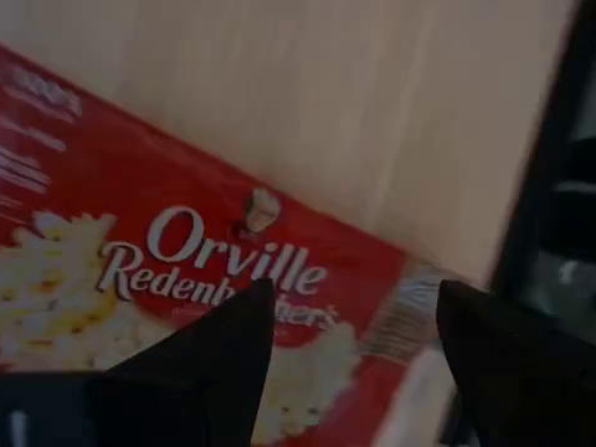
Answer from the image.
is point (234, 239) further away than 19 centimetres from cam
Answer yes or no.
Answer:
no
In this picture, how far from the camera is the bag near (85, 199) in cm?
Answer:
11.3 centimetres
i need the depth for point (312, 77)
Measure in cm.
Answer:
14.2 centimetres
